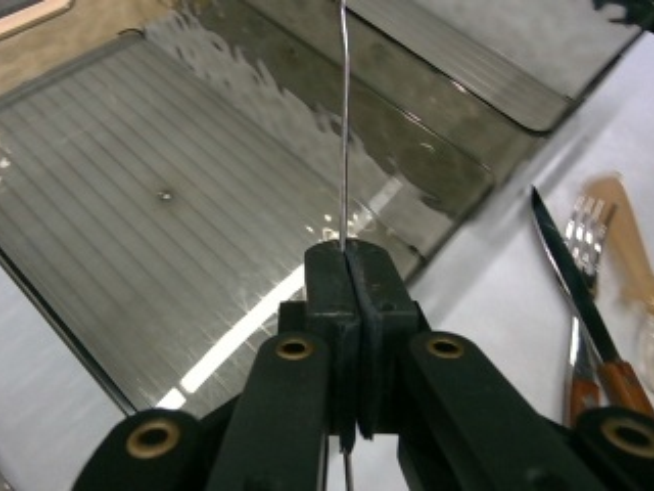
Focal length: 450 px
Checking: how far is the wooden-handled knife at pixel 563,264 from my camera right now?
248 millimetres
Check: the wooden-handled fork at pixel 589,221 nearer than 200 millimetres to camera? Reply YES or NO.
NO
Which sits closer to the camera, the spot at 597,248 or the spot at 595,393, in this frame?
the spot at 595,393
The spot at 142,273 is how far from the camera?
216 millimetres
